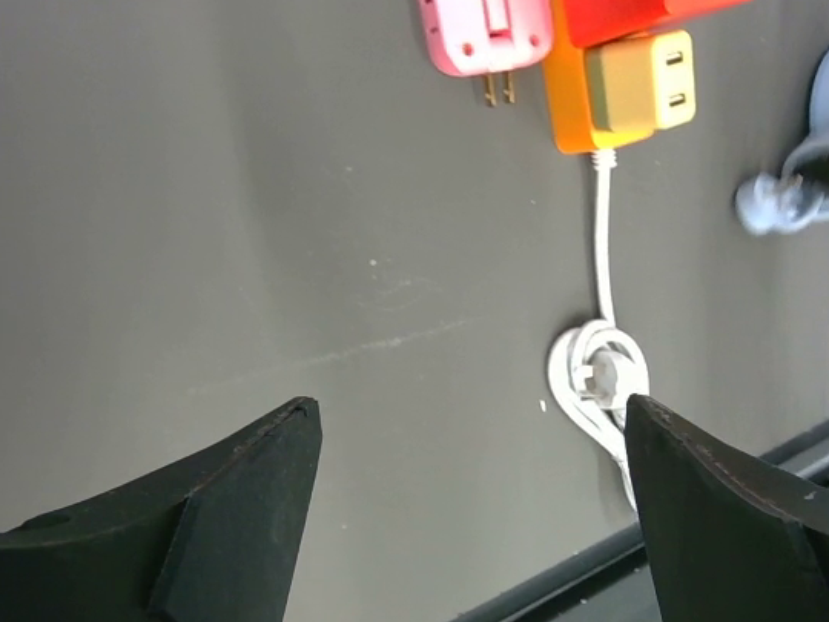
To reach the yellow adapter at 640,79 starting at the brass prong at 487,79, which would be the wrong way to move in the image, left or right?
left
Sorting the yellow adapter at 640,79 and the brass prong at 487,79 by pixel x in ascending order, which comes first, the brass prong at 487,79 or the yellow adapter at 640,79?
the brass prong
